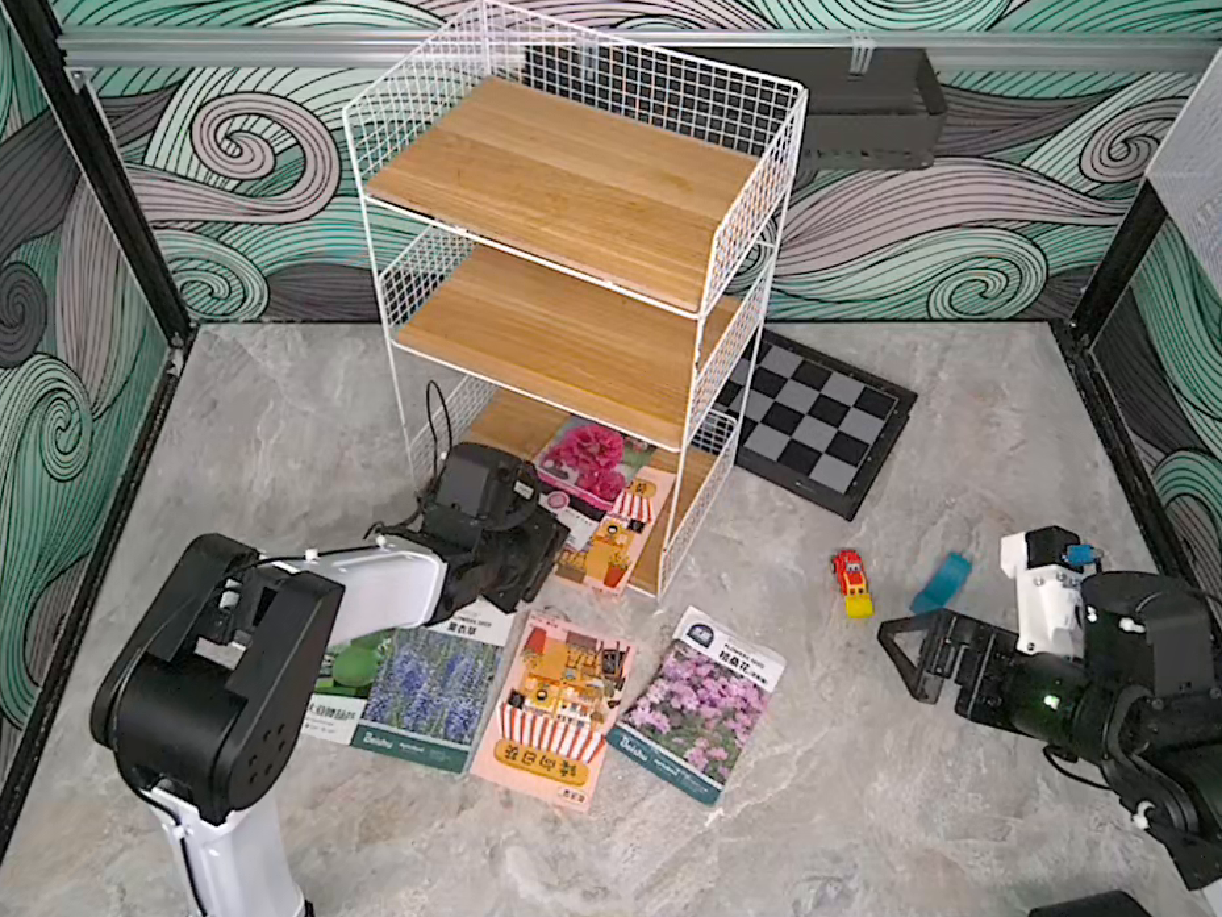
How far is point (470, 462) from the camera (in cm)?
78.4
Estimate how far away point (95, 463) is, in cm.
109.4
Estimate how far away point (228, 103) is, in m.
1.041
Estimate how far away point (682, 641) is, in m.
0.949
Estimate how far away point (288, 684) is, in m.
0.504
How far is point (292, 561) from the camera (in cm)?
57.3
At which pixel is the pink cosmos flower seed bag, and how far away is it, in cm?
(697, 712), 90.2 cm
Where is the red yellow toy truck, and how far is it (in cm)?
(849, 567), 97.8 cm
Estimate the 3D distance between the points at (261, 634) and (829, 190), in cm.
86.5
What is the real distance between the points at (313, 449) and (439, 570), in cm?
47.1
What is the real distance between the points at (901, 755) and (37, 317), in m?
0.950
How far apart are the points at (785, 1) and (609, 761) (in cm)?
75.6
